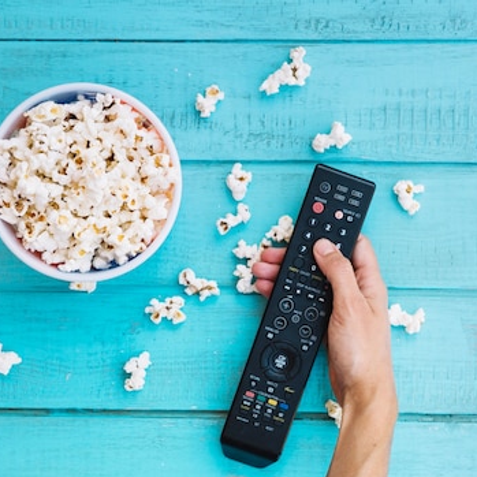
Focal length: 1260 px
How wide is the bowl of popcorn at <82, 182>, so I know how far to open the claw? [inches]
5.4 inches
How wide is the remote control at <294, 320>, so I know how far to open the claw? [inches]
1.9 inches
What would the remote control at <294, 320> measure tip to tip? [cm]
22.6 centimeters
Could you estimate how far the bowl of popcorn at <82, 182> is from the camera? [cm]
85.5 centimeters
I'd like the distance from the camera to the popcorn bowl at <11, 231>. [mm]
875 millimeters
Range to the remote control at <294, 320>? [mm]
925 millimeters
